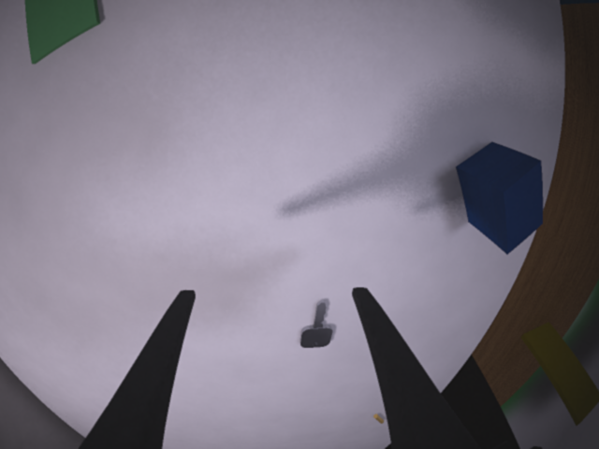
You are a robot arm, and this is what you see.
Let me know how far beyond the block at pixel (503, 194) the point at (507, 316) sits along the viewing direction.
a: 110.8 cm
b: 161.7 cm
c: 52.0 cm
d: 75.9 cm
b
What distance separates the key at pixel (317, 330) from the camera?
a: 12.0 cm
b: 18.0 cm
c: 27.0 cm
b
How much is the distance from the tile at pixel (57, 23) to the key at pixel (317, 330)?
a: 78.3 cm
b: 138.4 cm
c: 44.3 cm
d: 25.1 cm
d
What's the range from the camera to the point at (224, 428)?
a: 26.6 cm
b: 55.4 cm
a
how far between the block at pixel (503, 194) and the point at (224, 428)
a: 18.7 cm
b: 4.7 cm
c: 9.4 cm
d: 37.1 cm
d
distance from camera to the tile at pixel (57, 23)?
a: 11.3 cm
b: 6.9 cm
b
